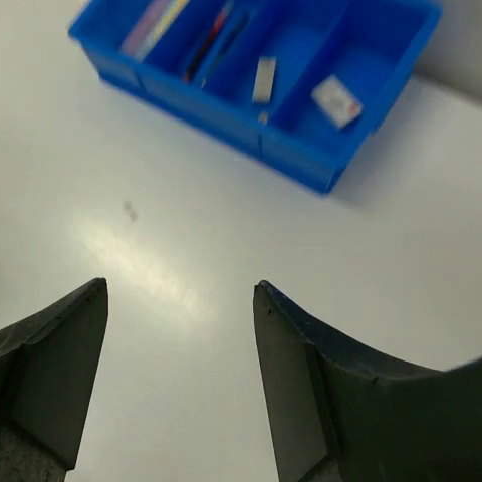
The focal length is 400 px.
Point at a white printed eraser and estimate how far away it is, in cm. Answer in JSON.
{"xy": [331, 95], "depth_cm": 44.1}
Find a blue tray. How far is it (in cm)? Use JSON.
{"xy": [365, 42], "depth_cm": 45.3}
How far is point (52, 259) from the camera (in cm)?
46.9
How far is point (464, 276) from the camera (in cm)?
38.6
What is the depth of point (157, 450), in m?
0.393
